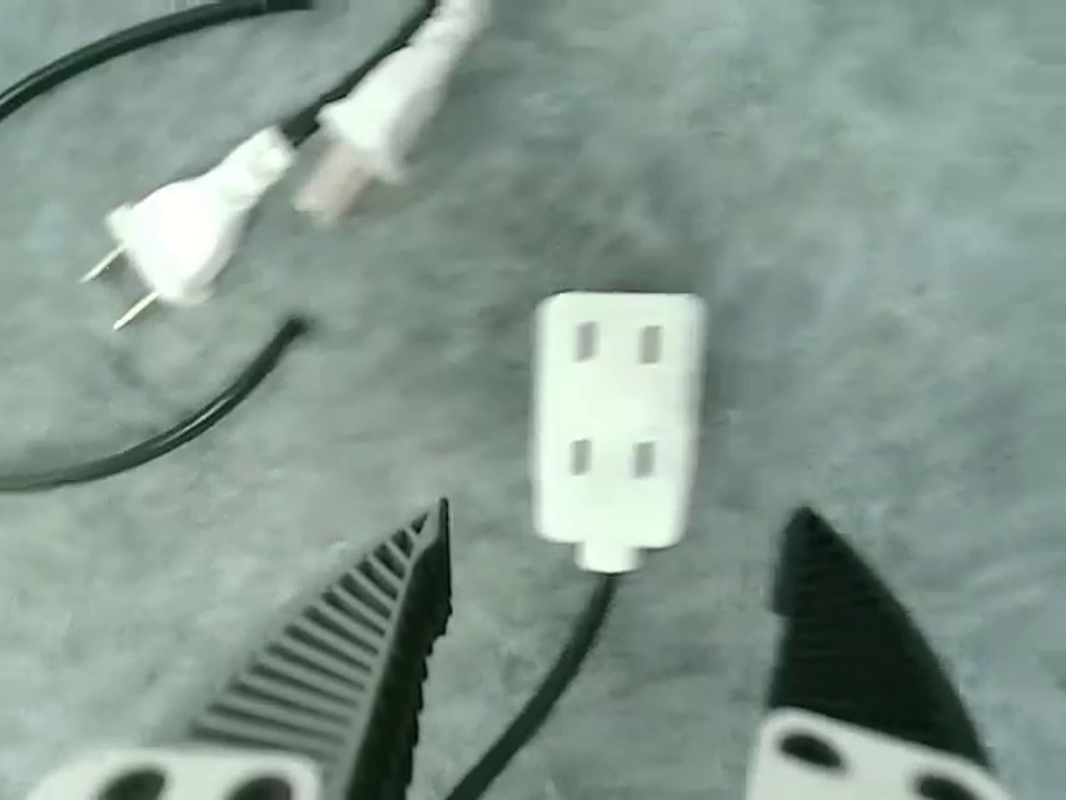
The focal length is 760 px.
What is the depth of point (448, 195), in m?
0.146
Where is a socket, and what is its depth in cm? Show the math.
Location: (618, 417)
Endpoints: (610, 573), (622, 293)
Apparent span = √((622 − 610)² + (573 − 293)²) = 280 px
True span ≈ 5.5 cm
Depth = focal length × true span ÷ apparent span = 760 × 5.5 ÷ 280 = 14.9 cm
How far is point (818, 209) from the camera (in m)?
0.143
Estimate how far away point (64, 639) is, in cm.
16.5
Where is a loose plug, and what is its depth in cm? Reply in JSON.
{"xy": [177, 244], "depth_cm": 14.4}
